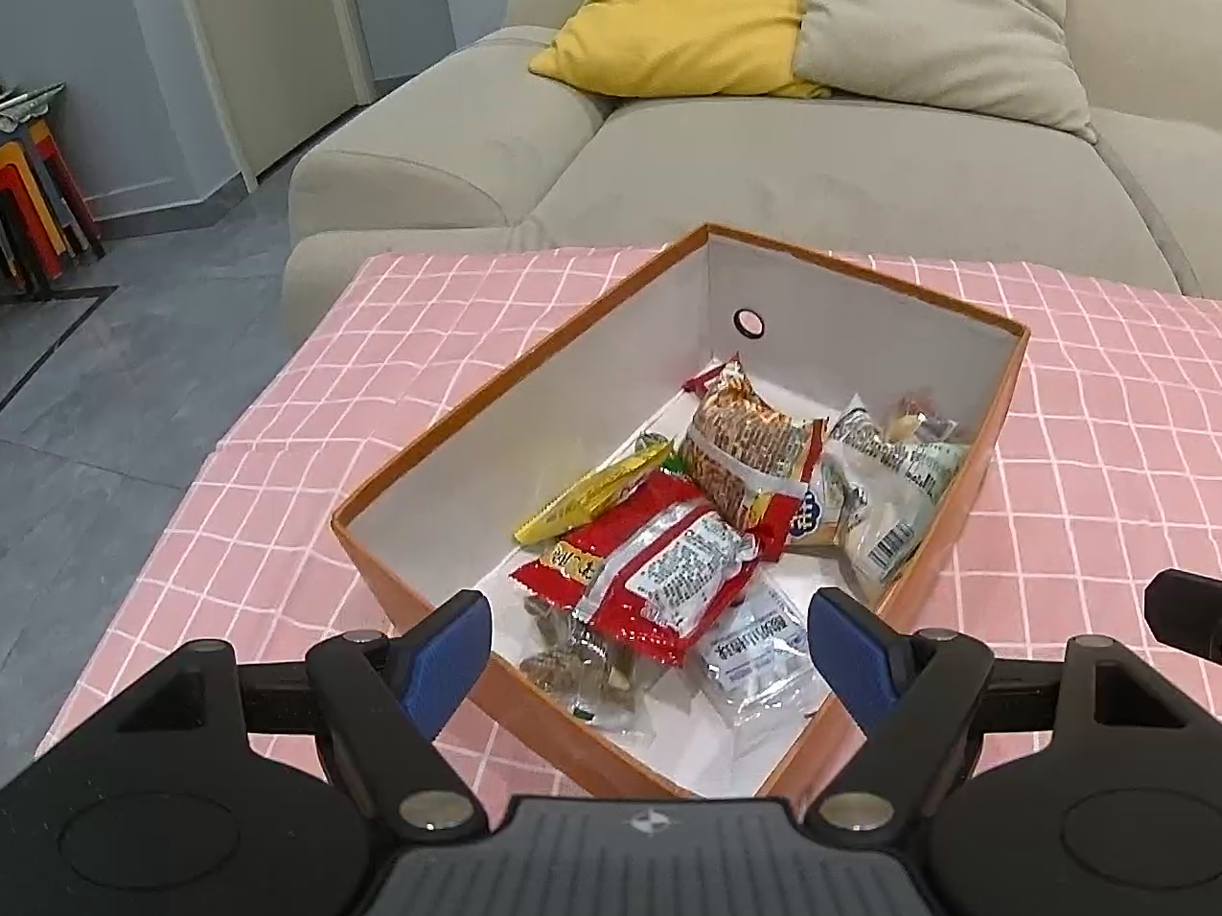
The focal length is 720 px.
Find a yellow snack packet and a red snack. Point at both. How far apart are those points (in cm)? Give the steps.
Yellow snack packet: pixel (605, 486), depth ≈ 35.7 cm
Red snack: pixel (653, 568), depth ≈ 31.2 cm
Gap in the image plane ≈ 4.1 cm
Depth gap = 35.7 − 31.2 = 4.5 cm
Total distance = √(gap in the image plane² + depth gap²) = √(4.1² + 4.5²) = 6.1 cm
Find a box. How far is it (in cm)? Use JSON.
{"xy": [828, 330], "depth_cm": 42.8}
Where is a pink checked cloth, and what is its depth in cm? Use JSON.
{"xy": [1169, 429], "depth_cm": 42.2}
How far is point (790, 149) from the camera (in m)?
0.765
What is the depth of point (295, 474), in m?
0.449
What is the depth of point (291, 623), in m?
0.367
